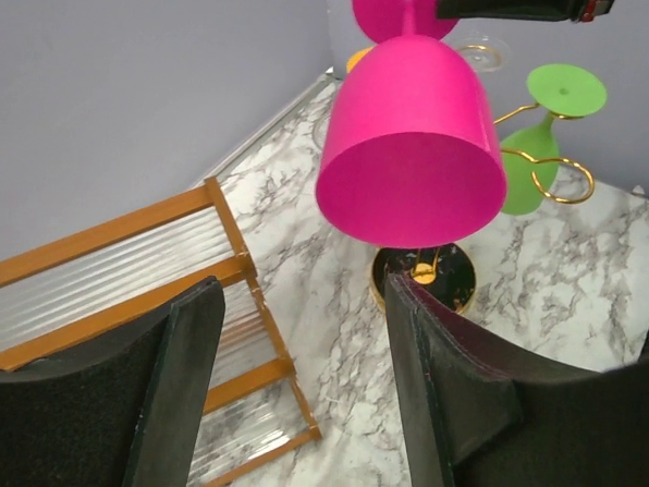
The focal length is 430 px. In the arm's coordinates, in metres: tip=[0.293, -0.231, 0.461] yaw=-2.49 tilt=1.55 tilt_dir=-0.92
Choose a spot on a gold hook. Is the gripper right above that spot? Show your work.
Gold hook: at (524, 155)
Going straight down, the gripper lands at: (344, 485)
Gap right in the image ≈ 0.221 m
Gap up in the image ≈ 0.282 m
Image right, in the arm's axes = (cos(yaw), sin(yaw)) = (cos(-2.49), sin(-2.49)) = (-0.795, -0.606)
Image up, in the arm's axes = (-sin(yaw), cos(yaw)) = (0.606, -0.795)
Move = gap right × image right + gap up × image up = 0.221 × (-0.795, -0.606) + 0.282 × (0.606, -0.795) = (-0.005, -0.358) m
New position = tip + move = (0.293, -0.231) + (-0.005, -0.358) = (0.288, -0.589) m
Distance to move = √((-0.005)² + (-0.358)²) = 0.358 m
Lined up (within 0.02 m)? 0.358 ≥ 0.02, so no
